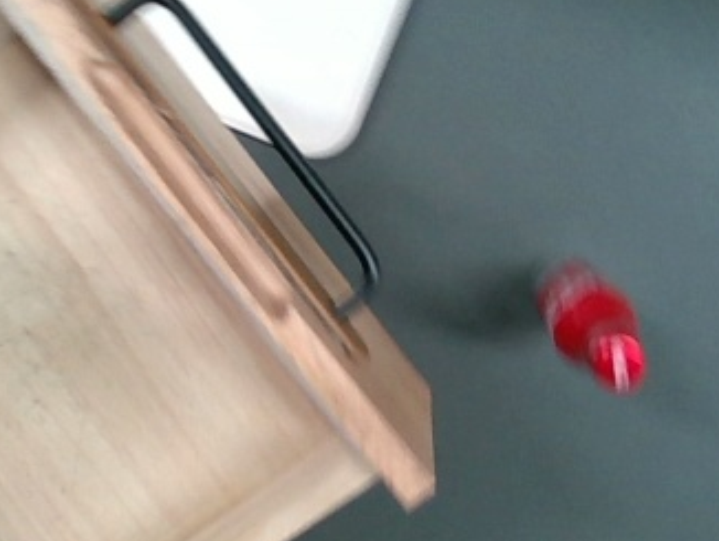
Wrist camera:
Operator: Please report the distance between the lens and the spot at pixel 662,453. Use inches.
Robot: 25.2 in
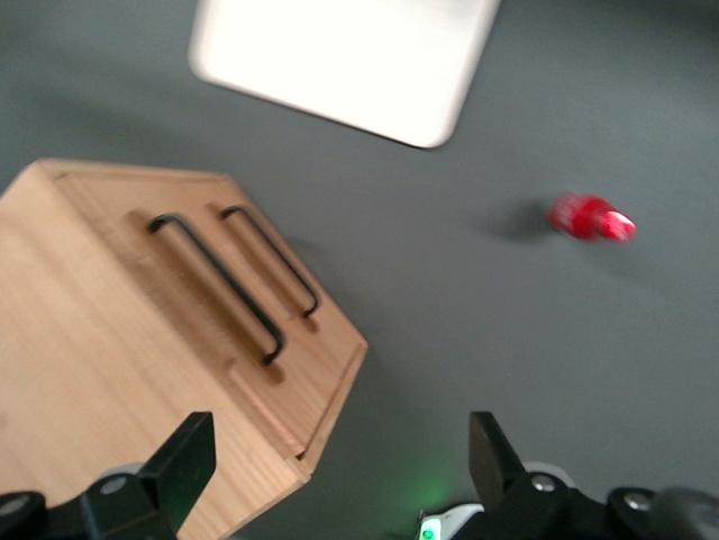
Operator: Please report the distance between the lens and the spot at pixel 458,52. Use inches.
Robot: 22.3 in
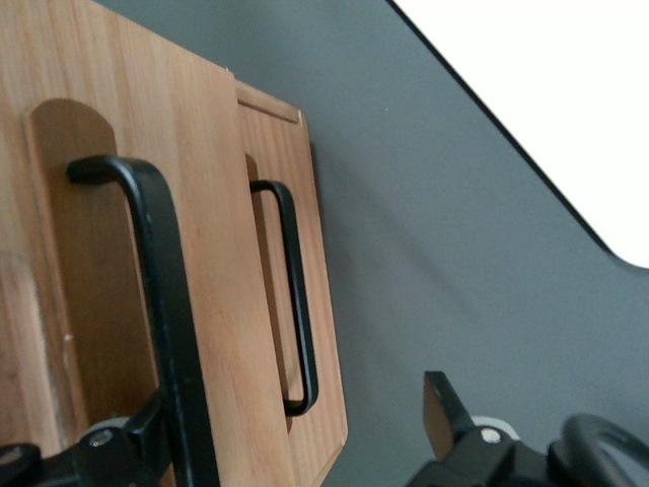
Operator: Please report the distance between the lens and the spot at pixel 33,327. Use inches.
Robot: 4.7 in
